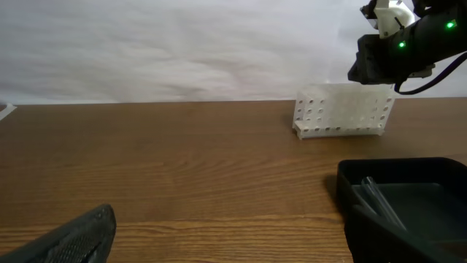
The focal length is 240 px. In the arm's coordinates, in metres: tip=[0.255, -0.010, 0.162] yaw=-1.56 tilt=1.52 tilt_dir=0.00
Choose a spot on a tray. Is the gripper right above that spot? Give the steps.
Tray: pixel (408, 193)
Spot straight below the gripper: below the image
Error right in the image ~ 0.252 m
Error up in the image ~ 0.203 m
Image right, in the arm's axes = (cos(yaw), sin(yaw)) = (cos(-1.56), sin(-1.56)) = (0.011, -1.000)
Image up, in the arm's axes = (-sin(yaw), cos(yaw)) = (1.000, 0.011)
Move = error right * image right + error up * image up = 0.252 * (0.011, -1.000) + 0.203 * (1.000, 0.011) = (0.206, -0.250) m
New position = tip + move = (0.255, -0.010) + (0.206, -0.250) = (0.461, -0.260) m
Distance to move = sqrt(0.206**2 + (-0.250)**2) = 0.324 m
Lined up (within 0.02 m)? 0.324 >= 0.02, so no
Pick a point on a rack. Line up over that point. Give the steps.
Rack: pixel (343, 112)
Spot straight below the gripper: below the image
Error right in the image ~ 0.198 m
Error up in the image ~ 0.356 m
Image right, in the arm's axes = (cos(yaw), sin(yaw)) = (cos(-1.56), sin(-1.56)) = (0.011, -1.000)
Image up, in the arm's axes = (-sin(yaw), cos(yaw)) = (1.000, 0.011)
Move = error right * image right + error up * image up = 0.198 * (0.011, -1.000) + 0.356 * (1.000, 0.011) = (0.358, -0.194) m
New position = tip + move = (0.255, -0.010) + (0.358, -0.194) = (0.613, -0.204) m
Distance to move = sqrt(0.358**2 + (-0.194)**2) = 0.407 m
Lined up before the move (within 0.02 m)? 0.407 >= 0.02, so no
